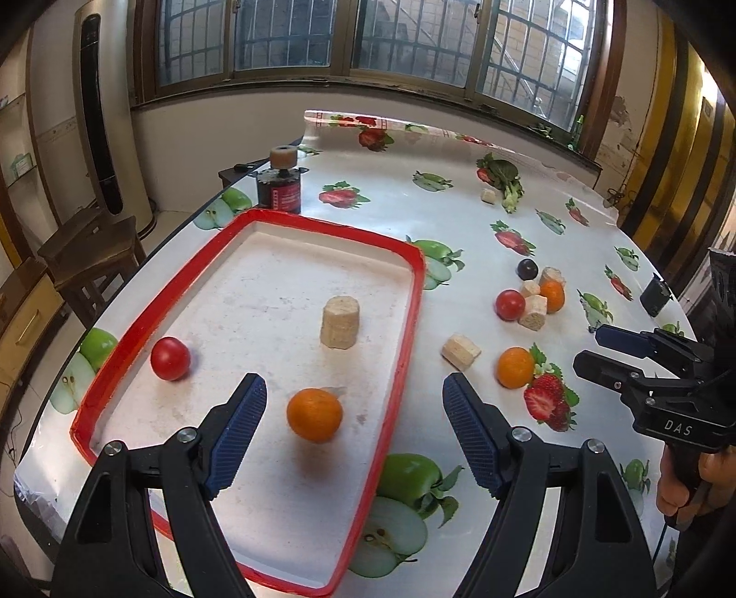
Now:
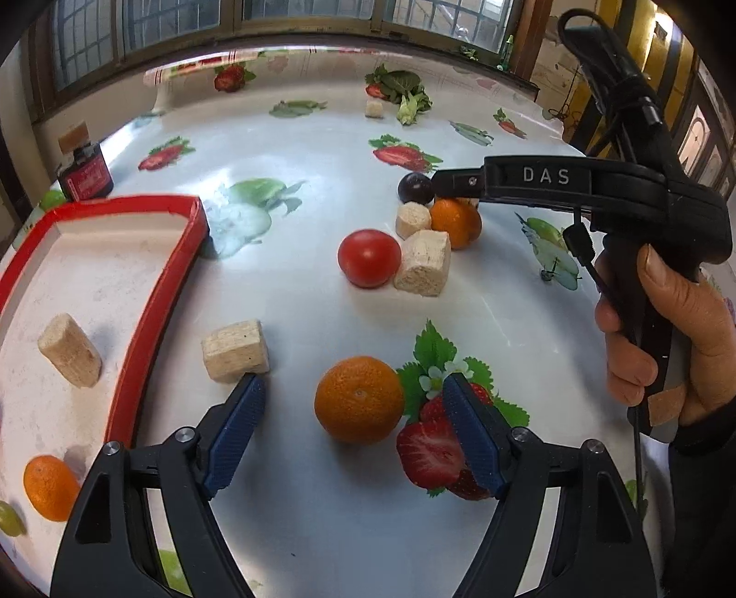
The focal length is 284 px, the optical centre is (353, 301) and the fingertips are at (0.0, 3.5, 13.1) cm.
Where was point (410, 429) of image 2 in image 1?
[528, 389]
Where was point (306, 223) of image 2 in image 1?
[470, 278]
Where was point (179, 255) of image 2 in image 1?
[421, 283]
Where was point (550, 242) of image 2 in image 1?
[596, 310]
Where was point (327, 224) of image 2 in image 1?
[481, 281]
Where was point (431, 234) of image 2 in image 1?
[540, 297]
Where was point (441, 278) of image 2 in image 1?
[543, 321]
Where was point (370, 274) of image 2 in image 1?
[512, 314]
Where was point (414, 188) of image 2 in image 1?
[527, 269]
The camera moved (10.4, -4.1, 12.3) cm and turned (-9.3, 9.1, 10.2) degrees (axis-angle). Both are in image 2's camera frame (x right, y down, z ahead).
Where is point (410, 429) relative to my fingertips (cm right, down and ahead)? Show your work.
Same point in image 1: (528, 389)
Lens distortion: large, but it has little effect on this depth
Without the rotation = (528, 389) rotated by (9.3, -9.1, -10.2) degrees = (475, 311)
Parallax in y = 311 - 429 = -118 px
Pixels from centre = 311 - 301 = 10 px
Depth = (focal length * move down - pixels from centre * move ahead) / parallax = (284 * (-4.1) - 10 * 12.3) / (-118) = (-1164.4 - 123) / (-118) = -1287.4 / (-118) = 10.9 cm
Right of the camera ≈ 2.3 cm
Down from the camera ≈ 5.3 cm
From the fingertips = (right, down, depth) - fingertips = (2.3, 5.3, 10.9) - (0.0, 3.5, 13.1) = (2.3, 1.8, -2.2) cm
Between the fingers? maybe
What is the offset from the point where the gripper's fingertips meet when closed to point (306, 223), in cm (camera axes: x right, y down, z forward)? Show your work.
Same point in image 1: (470, 278)
Lens distortion: too large to triangulate
Depth ≈ 18.5 cm
Right of the camera ≈ -3.2 cm
Down from the camera ≈ -5.3 cm
From the fingertips = (right, down, depth) - fingertips = (-3.2, -5.3, 18.5) - (0.0, 3.5, 13.1) = (-3.2, -8.8, 5.4) cm
Between the fingers? no
